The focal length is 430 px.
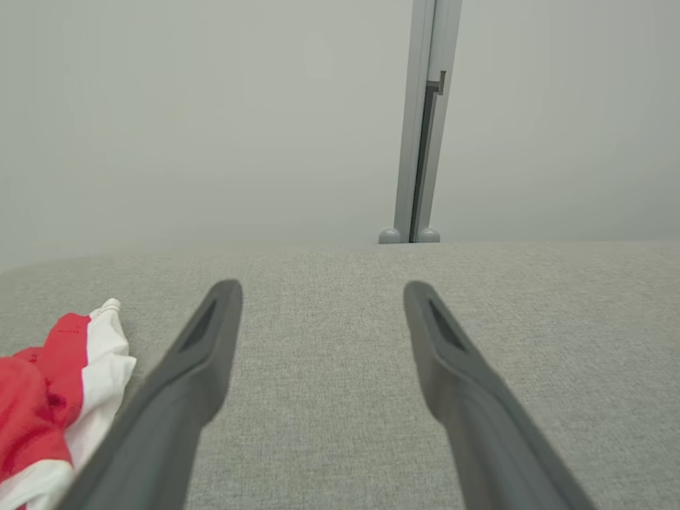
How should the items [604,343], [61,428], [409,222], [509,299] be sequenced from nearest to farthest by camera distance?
[61,428] < [604,343] < [509,299] < [409,222]

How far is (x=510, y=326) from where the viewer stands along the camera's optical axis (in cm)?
31.1

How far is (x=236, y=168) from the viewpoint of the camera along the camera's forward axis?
2.307 ft

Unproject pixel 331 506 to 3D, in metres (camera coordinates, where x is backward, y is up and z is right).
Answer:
(-0.198, -0.119, -0.004)

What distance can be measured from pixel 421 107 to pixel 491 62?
0.12m

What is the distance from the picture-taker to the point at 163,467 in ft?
0.20

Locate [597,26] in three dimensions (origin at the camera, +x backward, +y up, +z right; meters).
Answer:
(-0.621, 0.333, 0.373)

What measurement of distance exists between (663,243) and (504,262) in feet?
0.67

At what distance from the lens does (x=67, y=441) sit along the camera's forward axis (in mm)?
222

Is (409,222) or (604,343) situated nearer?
(604,343)

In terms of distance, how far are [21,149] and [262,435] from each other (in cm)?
69.7

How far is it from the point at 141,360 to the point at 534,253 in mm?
363

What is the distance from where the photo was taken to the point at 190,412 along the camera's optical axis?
2.85 inches

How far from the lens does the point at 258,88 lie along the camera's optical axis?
645 mm

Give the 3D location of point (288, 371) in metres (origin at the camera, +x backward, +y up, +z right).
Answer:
(-0.273, -0.075, -0.033)

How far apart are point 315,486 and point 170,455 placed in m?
0.16

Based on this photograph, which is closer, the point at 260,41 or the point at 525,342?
the point at 525,342

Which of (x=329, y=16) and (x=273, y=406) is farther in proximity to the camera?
(x=329, y=16)

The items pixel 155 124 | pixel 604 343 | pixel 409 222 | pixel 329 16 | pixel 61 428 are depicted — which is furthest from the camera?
pixel 409 222

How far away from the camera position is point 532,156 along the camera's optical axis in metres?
0.71

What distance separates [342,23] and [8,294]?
1.733 ft

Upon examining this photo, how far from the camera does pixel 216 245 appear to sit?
0.77m

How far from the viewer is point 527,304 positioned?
1.106 ft
